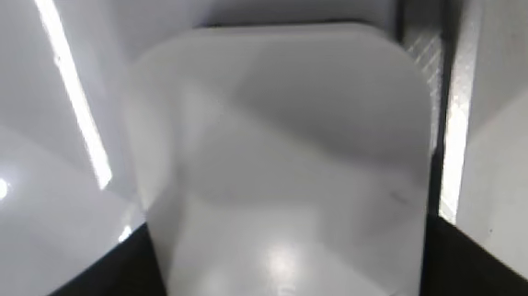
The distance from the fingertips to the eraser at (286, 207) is 27 millimetres.
